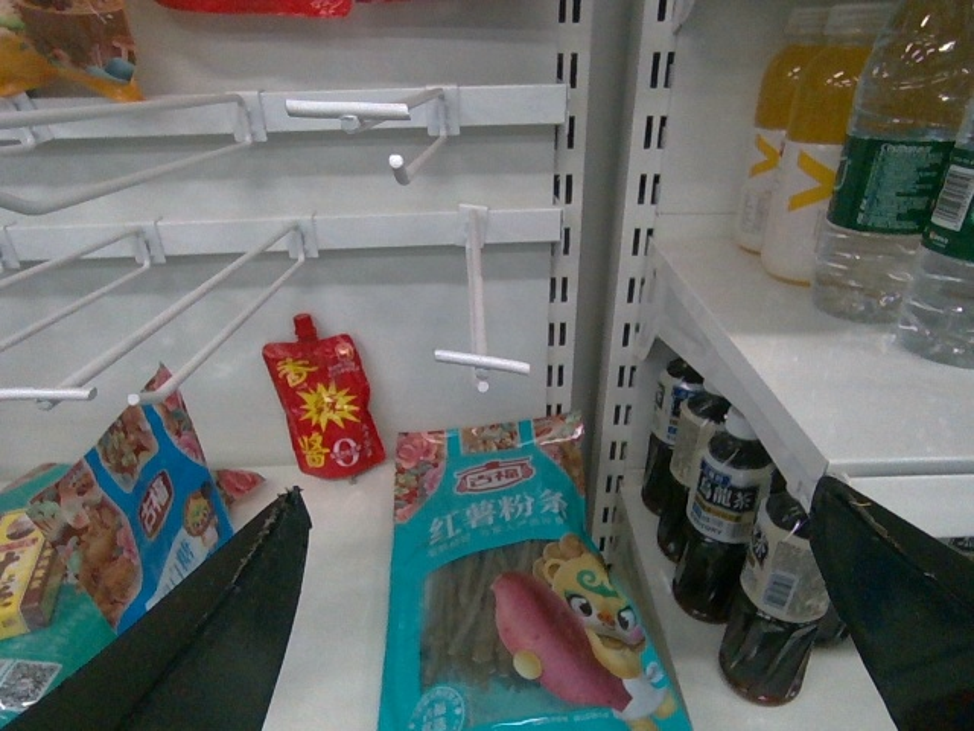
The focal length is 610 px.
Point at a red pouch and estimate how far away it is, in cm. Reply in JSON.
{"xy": [323, 408], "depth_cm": 61.5}
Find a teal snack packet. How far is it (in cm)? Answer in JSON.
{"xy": [518, 611], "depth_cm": 43.7}
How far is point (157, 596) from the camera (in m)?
0.357
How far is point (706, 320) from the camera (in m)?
0.427
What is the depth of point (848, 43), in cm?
39.9
